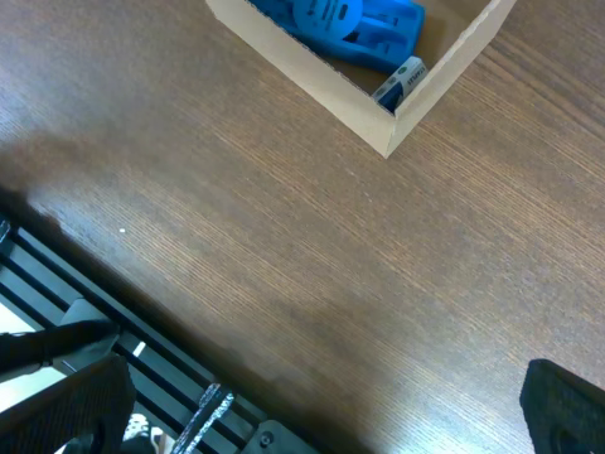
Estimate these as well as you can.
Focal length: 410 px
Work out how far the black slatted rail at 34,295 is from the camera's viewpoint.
The black slatted rail at 34,295 sits 343 millimeters from the camera.

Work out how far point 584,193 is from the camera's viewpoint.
Point 584,193 sits 303 millimeters from the camera.

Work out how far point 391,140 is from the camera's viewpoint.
Point 391,140 sits 292 millimeters from the camera.

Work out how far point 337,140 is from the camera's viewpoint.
Point 337,140 sits 335 millimeters from the camera.

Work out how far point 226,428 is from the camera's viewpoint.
Point 226,428 sits 311 millimeters from the camera.

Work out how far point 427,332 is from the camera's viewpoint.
Point 427,332 sits 314 millimeters from the camera.

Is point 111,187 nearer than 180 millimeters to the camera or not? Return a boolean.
false

